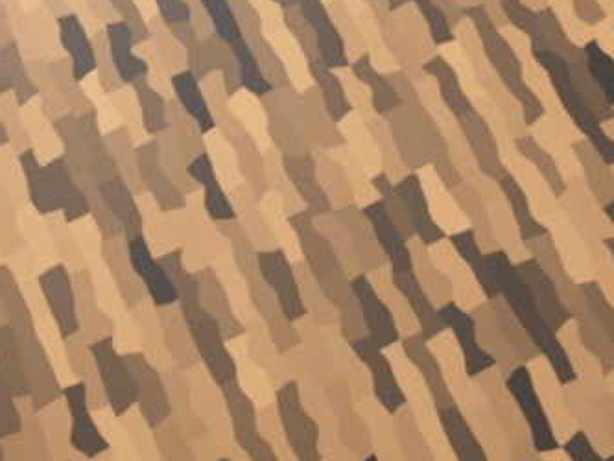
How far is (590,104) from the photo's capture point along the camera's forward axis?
0.36 m

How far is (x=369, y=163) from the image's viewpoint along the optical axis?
36.7cm

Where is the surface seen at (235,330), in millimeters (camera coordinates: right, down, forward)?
(-28, 40, 350)

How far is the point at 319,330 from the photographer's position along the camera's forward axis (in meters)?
0.35

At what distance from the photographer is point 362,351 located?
1.124ft

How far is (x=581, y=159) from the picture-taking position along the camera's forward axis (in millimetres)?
358

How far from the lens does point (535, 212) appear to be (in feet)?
1.16

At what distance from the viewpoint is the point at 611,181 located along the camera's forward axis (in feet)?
1.16

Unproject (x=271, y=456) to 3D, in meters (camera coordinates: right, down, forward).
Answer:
(-0.013, 0.086, 0.334)

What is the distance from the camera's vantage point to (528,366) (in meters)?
0.33

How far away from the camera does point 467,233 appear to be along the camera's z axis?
353mm

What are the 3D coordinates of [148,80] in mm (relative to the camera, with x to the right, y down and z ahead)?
(-69, -66, 390)
